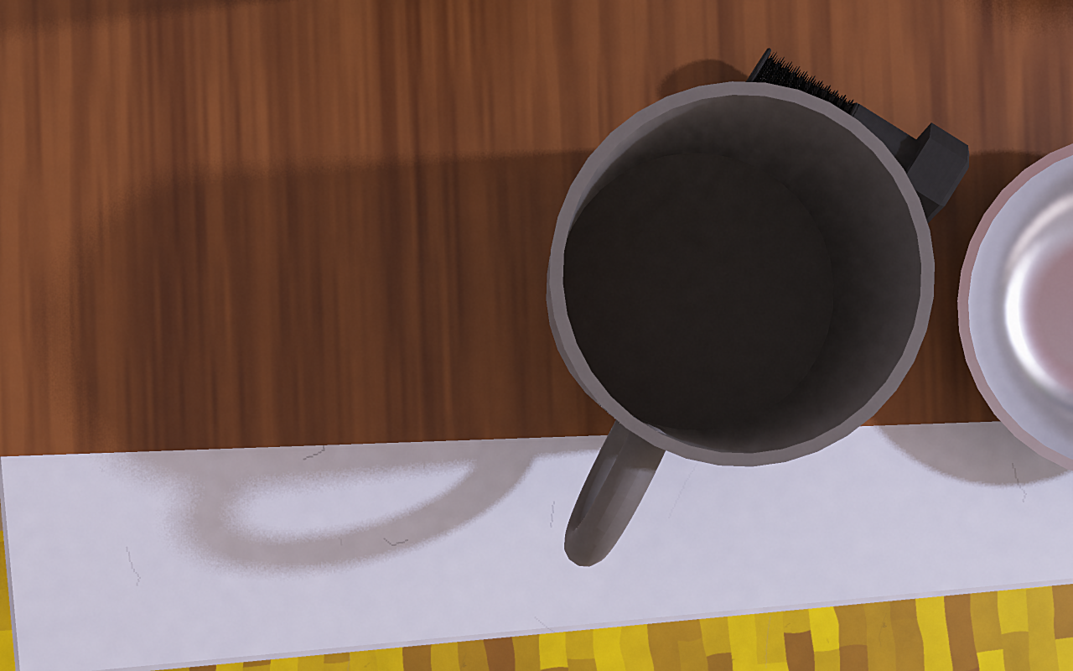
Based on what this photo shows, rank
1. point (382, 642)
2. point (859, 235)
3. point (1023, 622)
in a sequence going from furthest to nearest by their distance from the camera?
point (1023, 622), point (382, 642), point (859, 235)

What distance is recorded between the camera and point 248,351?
43.6 centimetres

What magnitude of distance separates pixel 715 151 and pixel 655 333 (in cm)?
5.5

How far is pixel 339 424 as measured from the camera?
0.436 meters

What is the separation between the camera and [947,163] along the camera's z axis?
41.2 centimetres

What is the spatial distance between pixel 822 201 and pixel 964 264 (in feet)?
0.144

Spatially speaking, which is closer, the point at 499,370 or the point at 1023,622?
the point at 499,370

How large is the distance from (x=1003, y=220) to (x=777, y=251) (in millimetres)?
63

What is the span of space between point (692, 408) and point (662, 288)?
0.117 ft

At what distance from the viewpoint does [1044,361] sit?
0.432 m

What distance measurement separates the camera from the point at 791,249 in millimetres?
432

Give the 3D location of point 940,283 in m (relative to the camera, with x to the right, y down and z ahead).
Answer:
(0.118, -0.015, 0.436)

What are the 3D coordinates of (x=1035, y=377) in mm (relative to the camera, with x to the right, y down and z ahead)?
(144, 12, 431)

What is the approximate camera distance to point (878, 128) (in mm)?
417

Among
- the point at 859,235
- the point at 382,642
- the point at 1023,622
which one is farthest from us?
the point at 1023,622

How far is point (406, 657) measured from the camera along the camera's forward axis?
3.965 ft

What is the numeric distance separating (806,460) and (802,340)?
0.035 m

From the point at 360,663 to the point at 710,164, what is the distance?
0.860 metres

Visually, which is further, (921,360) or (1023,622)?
(1023,622)

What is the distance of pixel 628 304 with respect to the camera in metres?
0.432

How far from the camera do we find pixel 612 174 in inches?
16.17

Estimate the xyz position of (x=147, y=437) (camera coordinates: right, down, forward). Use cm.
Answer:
(-11.4, 3.0, 43.6)

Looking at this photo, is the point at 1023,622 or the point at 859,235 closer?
the point at 859,235
